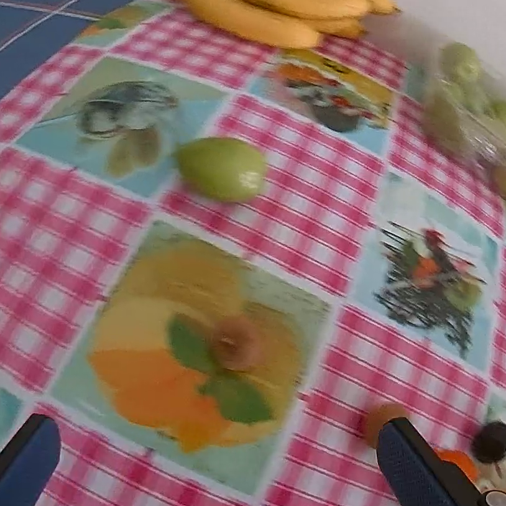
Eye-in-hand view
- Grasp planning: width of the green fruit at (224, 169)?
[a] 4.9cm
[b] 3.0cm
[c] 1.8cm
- a
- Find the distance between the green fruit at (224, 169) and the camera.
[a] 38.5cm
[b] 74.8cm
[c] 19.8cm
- c
